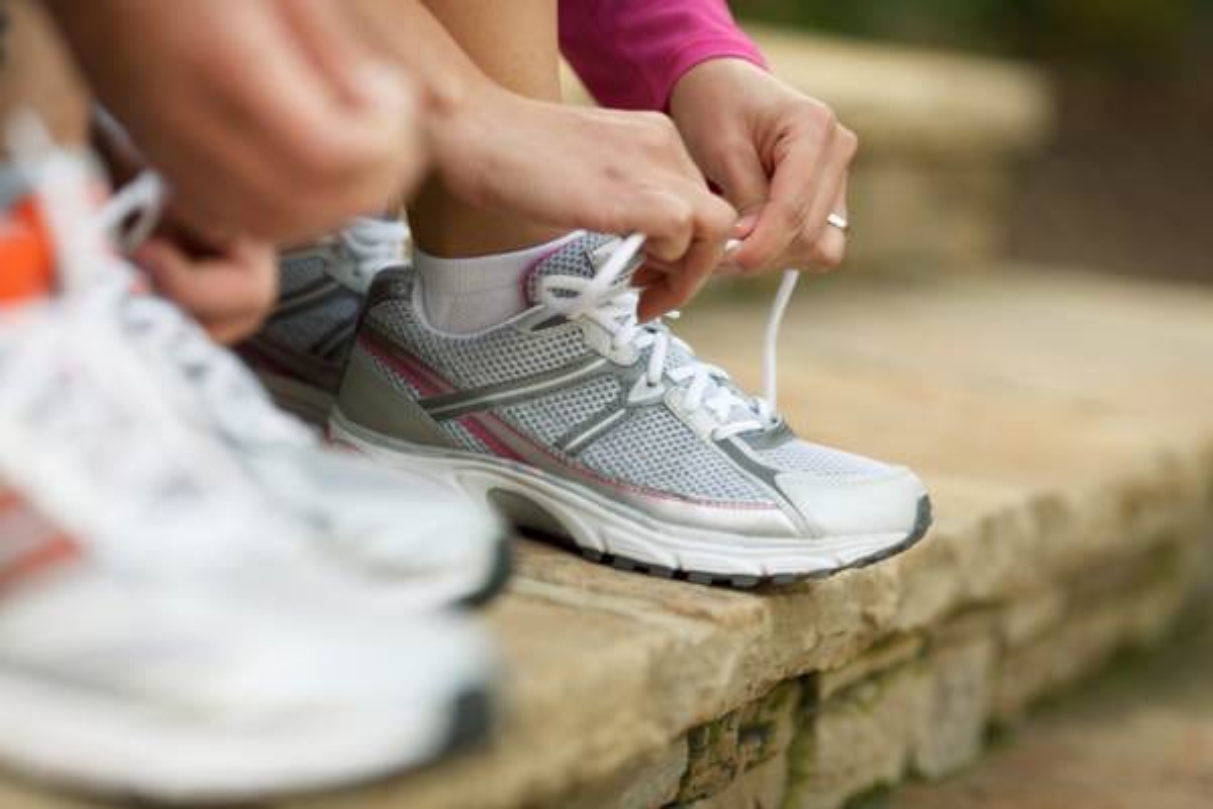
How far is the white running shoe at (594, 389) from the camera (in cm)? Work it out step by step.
Edge pixels: (372, 283), (921, 539)
Real size across the line of sight ≈ 25.0 cm
Apparent size = √((921 − 372)² + (539 − 283)²) = 606 px
Focal length ≈ 4410 px
Depth = focal length × real size ÷ apparent size = 4410 × 25.0 ÷ 606 = 181.9 cm
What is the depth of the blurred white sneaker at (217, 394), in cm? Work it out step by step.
Edge pixels: (27, 177), (502, 580)
Real size across the line of sight ≈ 22.6 cm
Apparent size = √((502 − 27)² + (580 − 177)²) = 623 px
Depth = focal length × real size ÷ apparent size = 4410 × 22.6 ÷ 623 = 160.0 cm
